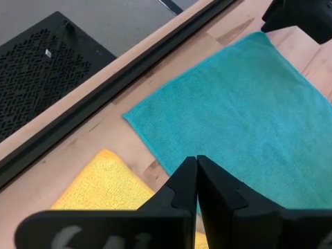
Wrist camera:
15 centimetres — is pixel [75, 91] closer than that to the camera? no
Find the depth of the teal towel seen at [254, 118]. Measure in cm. 32.7 centimetres
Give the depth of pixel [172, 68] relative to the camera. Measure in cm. 33.8 centimetres
